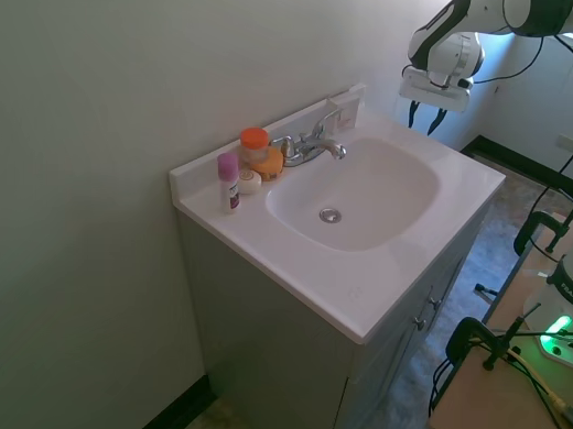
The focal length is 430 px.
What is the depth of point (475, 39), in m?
1.033
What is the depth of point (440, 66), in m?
1.027
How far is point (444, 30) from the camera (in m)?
0.911
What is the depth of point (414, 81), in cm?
118.9
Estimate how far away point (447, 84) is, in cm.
115.8
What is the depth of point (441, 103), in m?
1.219
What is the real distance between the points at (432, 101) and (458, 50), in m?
0.218
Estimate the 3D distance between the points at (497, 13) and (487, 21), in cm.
2.8
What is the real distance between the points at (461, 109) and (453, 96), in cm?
4.5
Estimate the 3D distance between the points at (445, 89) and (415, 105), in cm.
9.4
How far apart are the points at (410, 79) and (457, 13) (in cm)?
32.4
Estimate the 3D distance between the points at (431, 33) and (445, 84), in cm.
21.9
